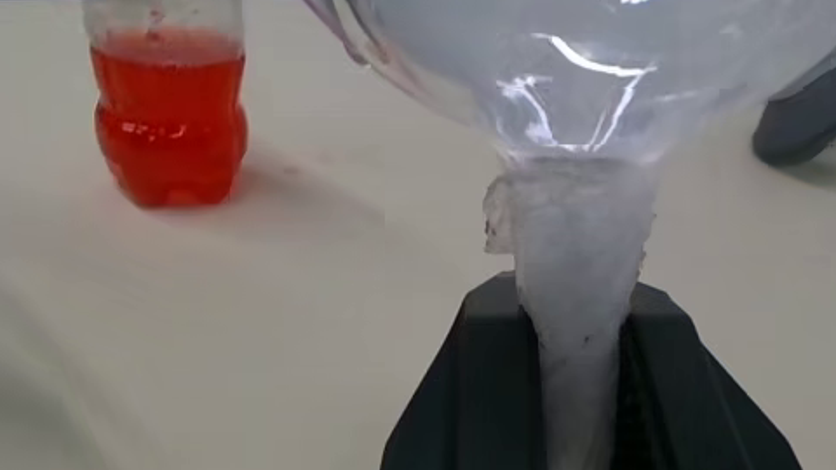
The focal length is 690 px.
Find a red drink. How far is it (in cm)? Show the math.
Location: (169, 119)
Opposite edges: (167, 30), (172, 204)
Apparent size = sqrt((172 - 167)^2 + (204 - 30)^2) = 174 px
Real size ≈ 7.8 cm
Depth = focal length * real size / apparent size = 690 * 7.8 / 174 = 30.9 cm
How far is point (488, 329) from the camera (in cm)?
7.3
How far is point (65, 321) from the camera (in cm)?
23.7
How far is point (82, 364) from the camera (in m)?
0.219
